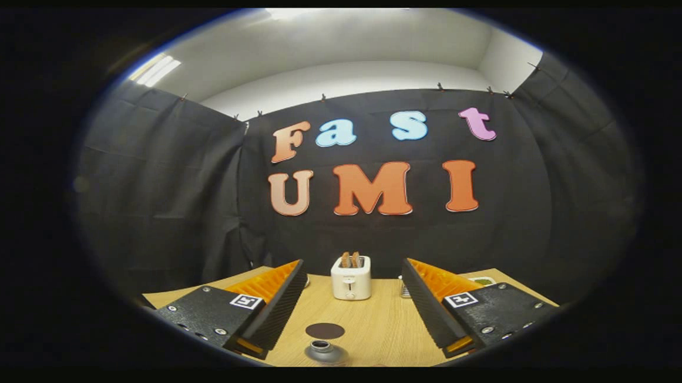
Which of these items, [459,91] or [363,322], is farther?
[459,91]

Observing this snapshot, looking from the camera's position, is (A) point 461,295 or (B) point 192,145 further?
(B) point 192,145

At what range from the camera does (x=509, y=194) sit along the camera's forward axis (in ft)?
2.18

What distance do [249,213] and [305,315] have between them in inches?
29.99

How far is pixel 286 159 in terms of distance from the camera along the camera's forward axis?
1006 mm

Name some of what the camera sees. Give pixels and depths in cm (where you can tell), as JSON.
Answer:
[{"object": "wooden table", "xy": [379, 328], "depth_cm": 38.6}, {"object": "coaster", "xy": [325, 331], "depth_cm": 38.5}, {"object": "white toaster", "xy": [351, 278], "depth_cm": 55.7}, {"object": "small clear vessel", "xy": [405, 288]}]

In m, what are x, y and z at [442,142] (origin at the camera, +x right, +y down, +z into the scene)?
(0.471, -0.265, 0.783)

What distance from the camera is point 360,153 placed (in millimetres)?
888

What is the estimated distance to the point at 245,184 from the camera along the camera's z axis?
1.06 m

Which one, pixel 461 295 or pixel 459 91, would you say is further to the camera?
pixel 459 91

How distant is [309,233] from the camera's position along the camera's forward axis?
943 millimetres

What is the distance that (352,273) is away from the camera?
56.7 centimetres

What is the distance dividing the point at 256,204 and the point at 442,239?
1009 mm

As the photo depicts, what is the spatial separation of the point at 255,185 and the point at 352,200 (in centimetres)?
58.6

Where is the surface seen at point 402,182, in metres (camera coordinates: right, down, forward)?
(0.272, -0.046, 0.828)

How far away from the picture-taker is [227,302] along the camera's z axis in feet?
0.21

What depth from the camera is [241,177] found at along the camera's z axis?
3.509 ft

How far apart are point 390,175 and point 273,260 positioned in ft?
2.75
